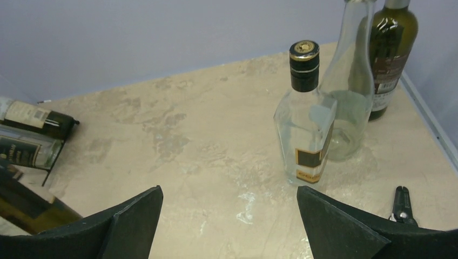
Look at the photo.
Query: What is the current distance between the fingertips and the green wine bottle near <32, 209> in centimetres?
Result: 30.2
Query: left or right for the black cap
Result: right
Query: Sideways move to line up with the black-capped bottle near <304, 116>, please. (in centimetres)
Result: right 8.7
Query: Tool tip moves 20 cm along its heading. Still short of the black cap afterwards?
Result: no
